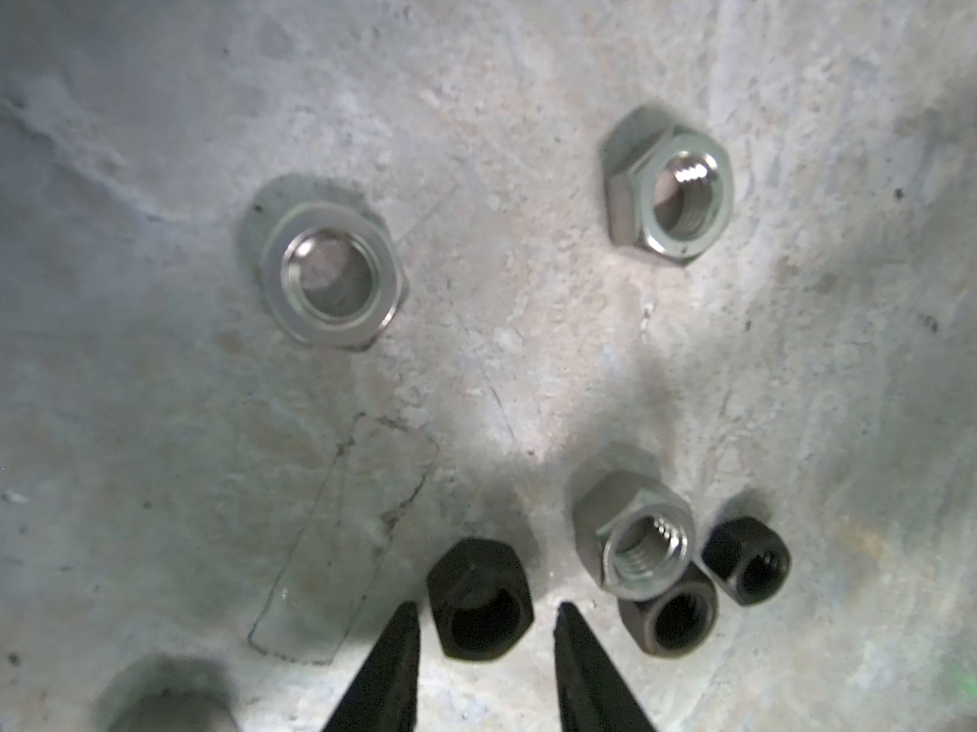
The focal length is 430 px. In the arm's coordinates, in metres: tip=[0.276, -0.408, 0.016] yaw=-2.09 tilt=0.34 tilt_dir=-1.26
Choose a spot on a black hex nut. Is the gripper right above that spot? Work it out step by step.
Black hex nut: pixel (480, 600)
Going straight down, the gripper lands at: (484, 624)
Gap right in the image: about -0.001 m
Gap up in the image: about 0.003 m
Image right, in the arm's axes = (cos(yaw), sin(yaw)) = (cos(-2.09), sin(-2.09)) = (-0.496, -0.868)
Image up, in the arm's axes = (-sin(yaw), cos(yaw)) = (0.868, -0.496)
Move = gap right * image right + gap up * image up = -0.001 * (-0.496, -0.868) + 0.003 * (0.868, -0.496) = (0.003, -0.001) m
Goal = tip + move = (0.276, -0.408) + (0.003, -0.001) = (0.279, -0.409) m
Length of the move = sqrt(0.003^2 + (-0.001)^2) = 0.003 m
Lined up (within 0.02 m)? 0.003 < 0.02, so yes
